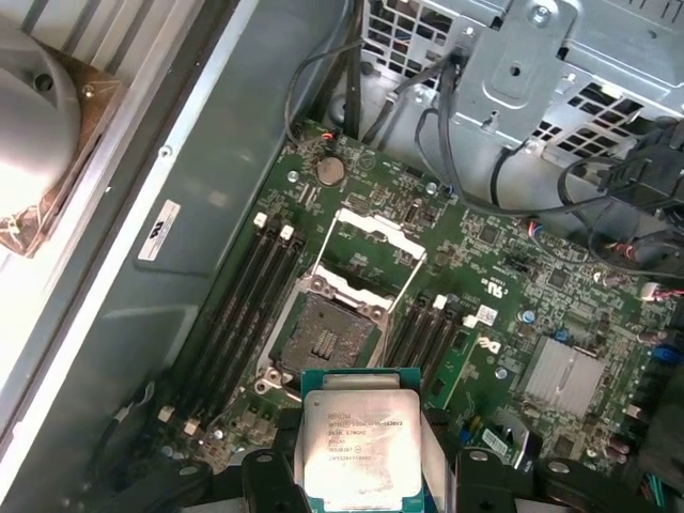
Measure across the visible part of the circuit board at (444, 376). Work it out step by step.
Physical size ≈ 29.7 cm
Edges: (220, 276), (604, 449)
Apparent size = sqrt((604 - 220)^2 + (449 - 276)^2) = 421 px
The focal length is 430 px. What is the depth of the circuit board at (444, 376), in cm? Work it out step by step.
Distance = focal length * physical size / apparent size = 430 * 29.7 / 421 = 30.3 cm
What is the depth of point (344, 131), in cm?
32.4
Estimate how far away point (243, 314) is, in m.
0.303
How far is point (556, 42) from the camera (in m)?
0.230
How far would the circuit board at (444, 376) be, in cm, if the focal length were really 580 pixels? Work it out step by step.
Distance = focal length * physical size / apparent size = 580 * 29.7 / 421 = 40.9 cm
